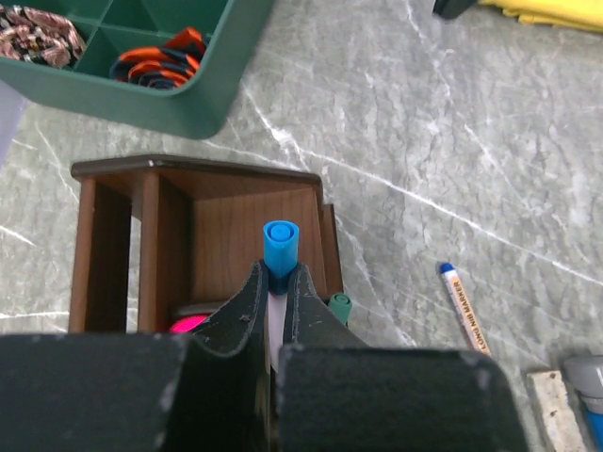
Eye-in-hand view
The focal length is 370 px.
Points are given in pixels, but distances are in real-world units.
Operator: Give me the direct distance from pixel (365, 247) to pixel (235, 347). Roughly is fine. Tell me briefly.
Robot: Going straight from pixel (365, 247) to pixel (235, 347) covers 10in.
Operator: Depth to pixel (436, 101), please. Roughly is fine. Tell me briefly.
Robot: Pixel (436, 101) lies at roughly 13in from the camera.
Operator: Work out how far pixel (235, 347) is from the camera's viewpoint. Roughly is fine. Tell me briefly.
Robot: The distance from the camera to pixel (235, 347) is 3in.
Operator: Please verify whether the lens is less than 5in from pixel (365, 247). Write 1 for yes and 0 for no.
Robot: 0
